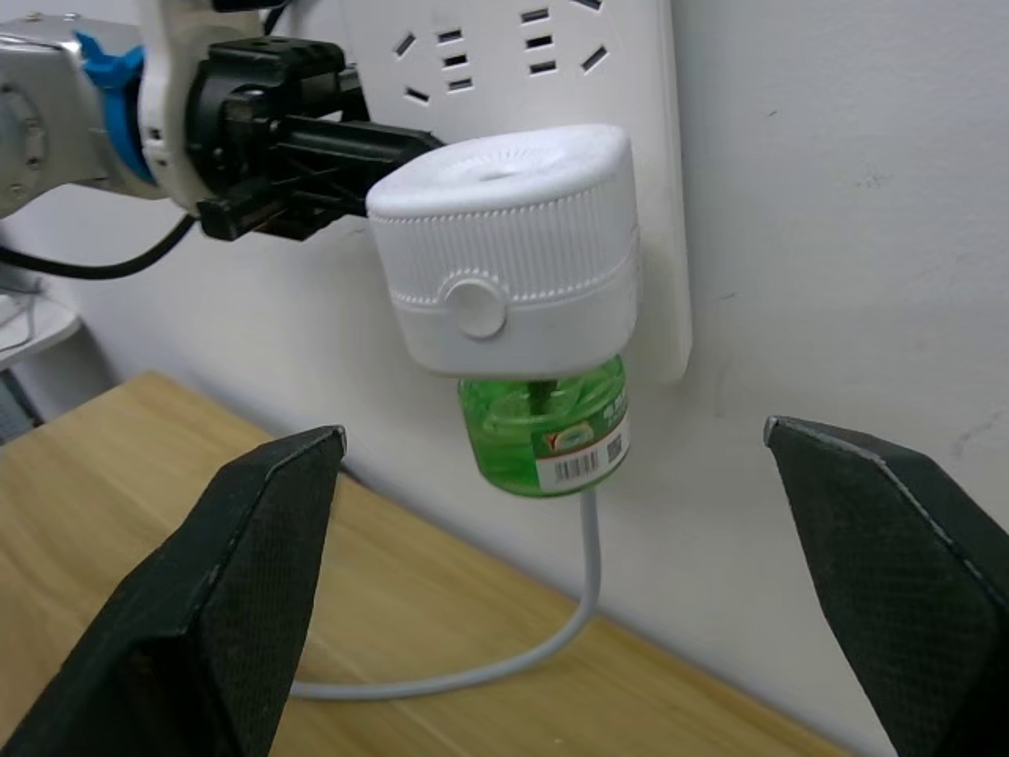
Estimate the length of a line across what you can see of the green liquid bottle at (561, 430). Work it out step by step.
Actual size ≈ 4.2 cm
Opposite edges: (471, 444), (627, 420)
Apparent size = √((627 − 471)² + (444 − 420)²) = 158 px
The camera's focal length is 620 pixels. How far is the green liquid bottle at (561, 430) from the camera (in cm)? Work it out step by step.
Distance = focal length × actual size ÷ apparent size = 620 × 4.2 ÷ 158 = 16.5 cm
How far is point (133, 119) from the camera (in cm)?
20.7
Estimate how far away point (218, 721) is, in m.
0.061
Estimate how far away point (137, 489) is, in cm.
46.9
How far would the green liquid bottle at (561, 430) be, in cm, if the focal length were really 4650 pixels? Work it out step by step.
Distance = focal length × actual size ÷ apparent size = 4650 × 4.2 ÷ 158 = 123.6 cm
